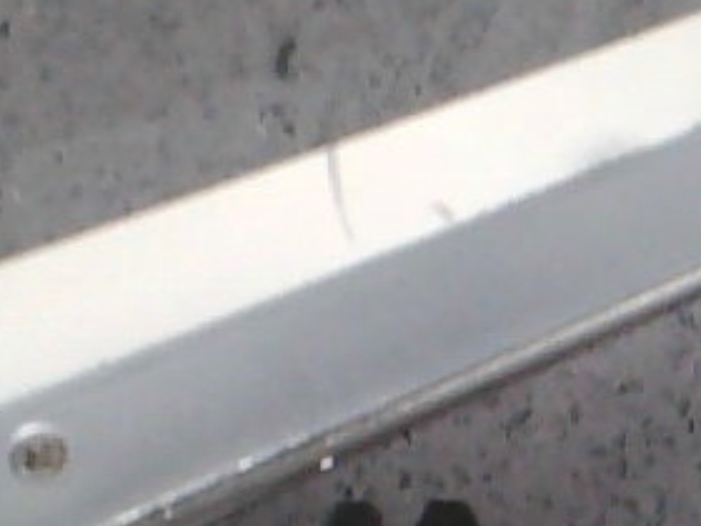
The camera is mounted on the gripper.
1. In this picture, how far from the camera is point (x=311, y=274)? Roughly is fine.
6 in
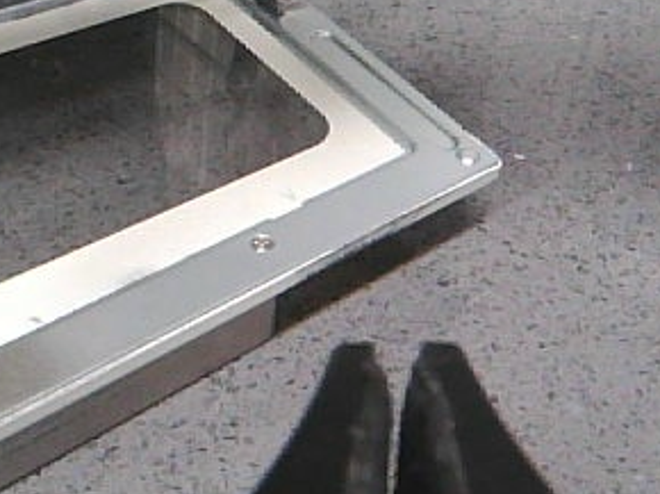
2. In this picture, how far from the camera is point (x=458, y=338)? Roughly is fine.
13 in
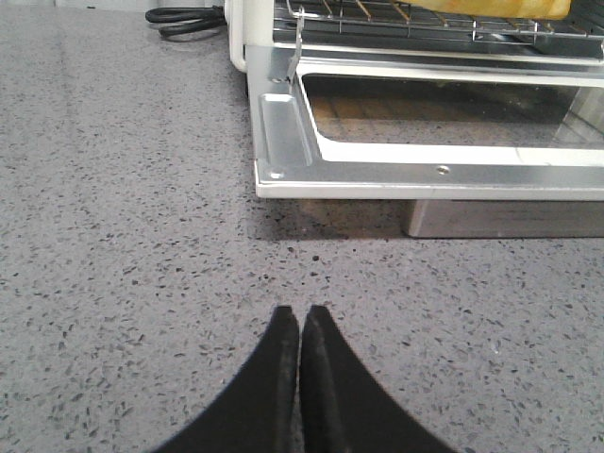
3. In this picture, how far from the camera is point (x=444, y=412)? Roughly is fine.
6 in
